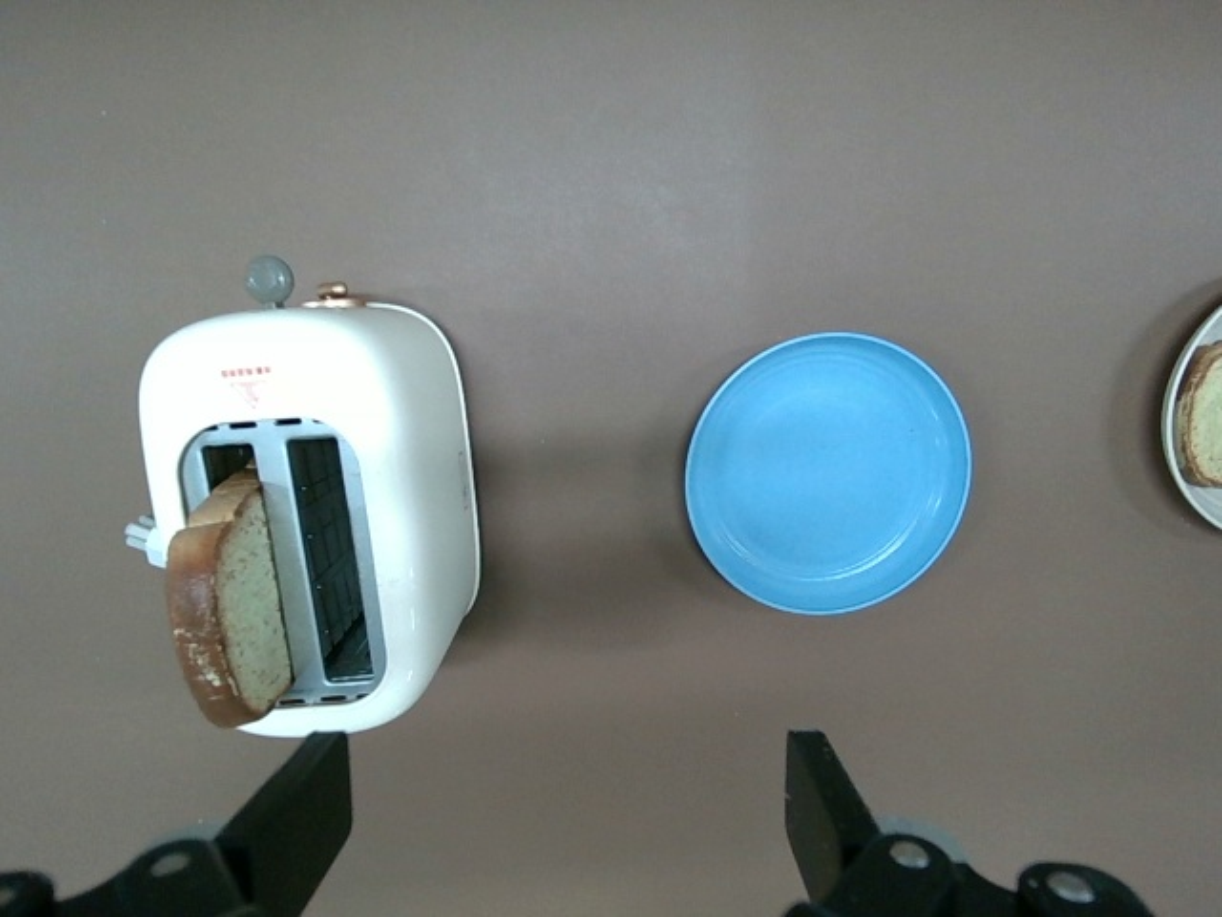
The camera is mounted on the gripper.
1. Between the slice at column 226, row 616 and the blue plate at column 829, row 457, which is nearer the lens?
slice
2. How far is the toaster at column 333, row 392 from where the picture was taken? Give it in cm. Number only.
35
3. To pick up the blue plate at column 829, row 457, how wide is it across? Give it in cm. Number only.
20
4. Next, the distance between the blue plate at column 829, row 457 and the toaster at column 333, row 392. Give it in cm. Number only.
33
